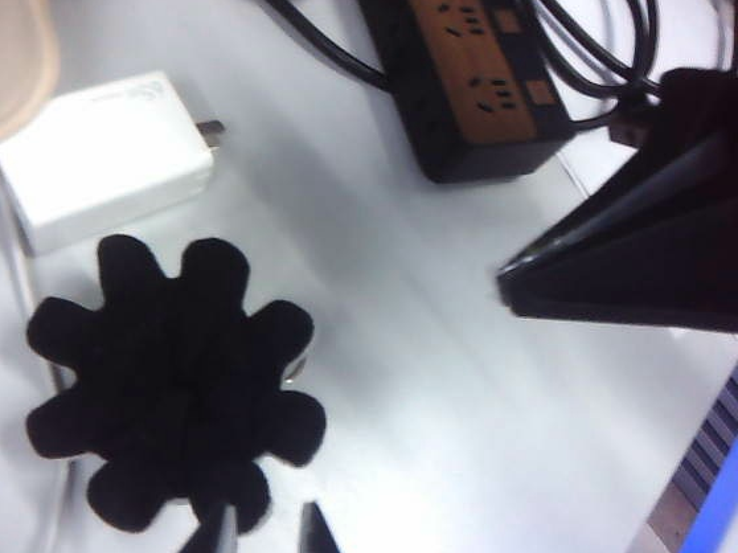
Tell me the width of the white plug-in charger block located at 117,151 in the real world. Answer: roughly 66 millimetres
